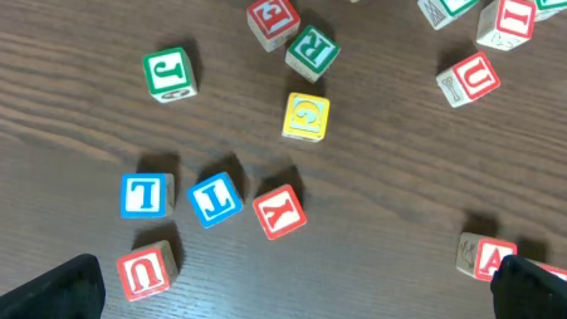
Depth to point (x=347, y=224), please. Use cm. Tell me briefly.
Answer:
Close to 32.1 cm.
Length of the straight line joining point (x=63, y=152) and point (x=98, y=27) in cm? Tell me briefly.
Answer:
About 10.1 cm apart.
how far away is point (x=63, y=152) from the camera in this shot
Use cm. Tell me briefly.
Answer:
Close to 31.3 cm.
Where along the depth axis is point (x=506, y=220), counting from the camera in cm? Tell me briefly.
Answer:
Looks like 32.8 cm.
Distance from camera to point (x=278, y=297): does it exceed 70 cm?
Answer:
No.
